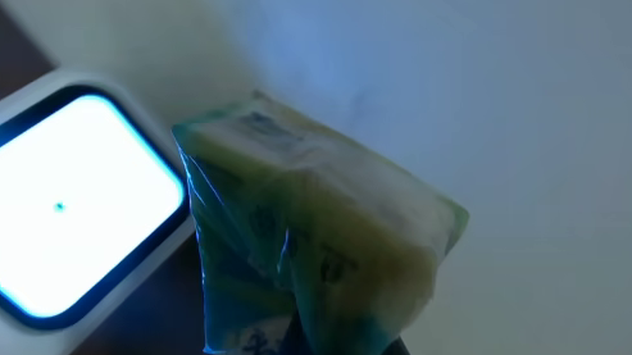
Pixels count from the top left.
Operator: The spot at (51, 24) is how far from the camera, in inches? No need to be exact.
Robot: 9 inches
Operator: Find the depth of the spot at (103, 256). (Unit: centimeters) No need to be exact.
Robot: 17 centimeters
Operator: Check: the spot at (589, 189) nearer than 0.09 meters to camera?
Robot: no
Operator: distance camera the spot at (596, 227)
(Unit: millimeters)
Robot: 185 millimeters
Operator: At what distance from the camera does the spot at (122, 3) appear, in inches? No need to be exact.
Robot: 8 inches
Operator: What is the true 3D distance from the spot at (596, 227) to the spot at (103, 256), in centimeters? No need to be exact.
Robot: 22 centimeters
